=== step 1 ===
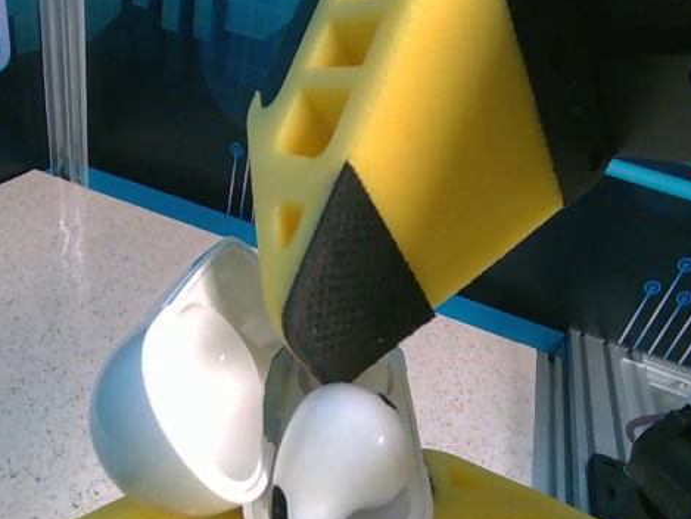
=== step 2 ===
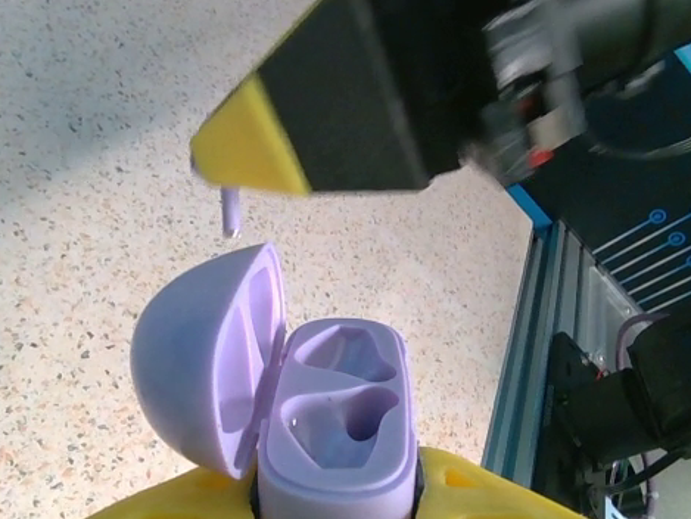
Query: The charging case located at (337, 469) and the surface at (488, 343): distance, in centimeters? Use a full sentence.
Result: A straight line from the charging case located at (337, 469) to the surface at (488, 343) would be 41.6 centimeters long.
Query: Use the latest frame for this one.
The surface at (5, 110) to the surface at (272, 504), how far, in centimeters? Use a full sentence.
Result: The surface at (272, 504) lies at a distance from the surface at (5, 110) of about 28.7 centimeters.
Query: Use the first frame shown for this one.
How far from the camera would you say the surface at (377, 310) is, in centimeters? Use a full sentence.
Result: The surface at (377, 310) sits 7.5 centimeters from the camera.
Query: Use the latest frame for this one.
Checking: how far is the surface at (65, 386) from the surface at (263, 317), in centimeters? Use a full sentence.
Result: From the surface at (65, 386) to the surface at (263, 317) it is 18.1 centimeters.
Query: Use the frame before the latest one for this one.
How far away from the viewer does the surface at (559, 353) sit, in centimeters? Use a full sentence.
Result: The depth of the surface at (559, 353) is 69.9 centimeters.
